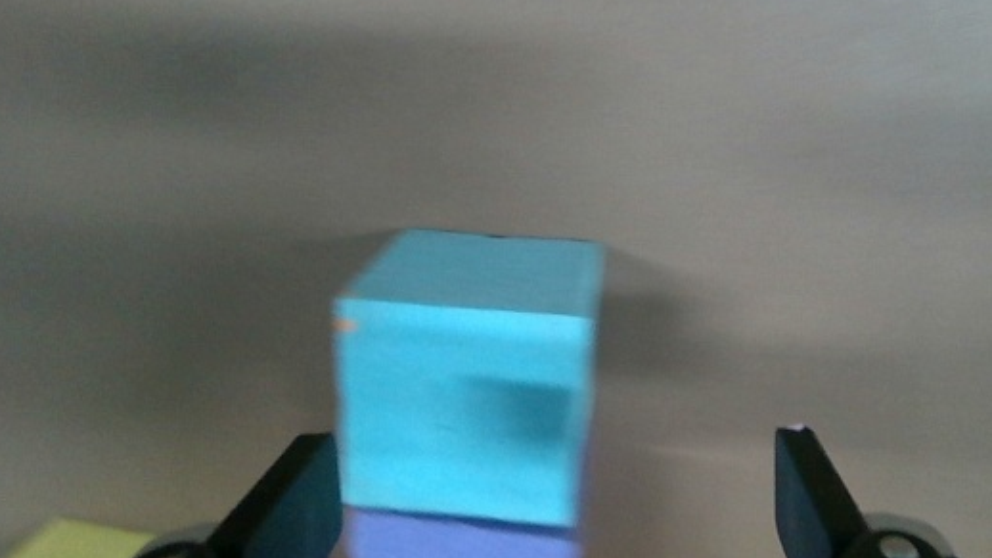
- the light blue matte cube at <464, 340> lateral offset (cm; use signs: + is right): -2.3
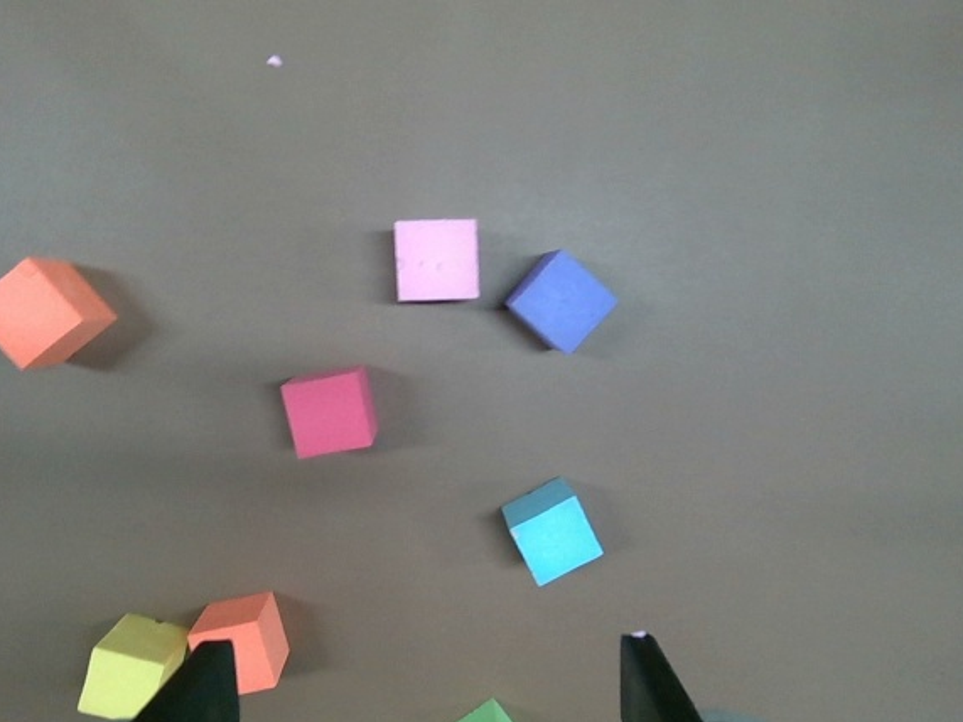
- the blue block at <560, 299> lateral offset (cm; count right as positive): +8.2
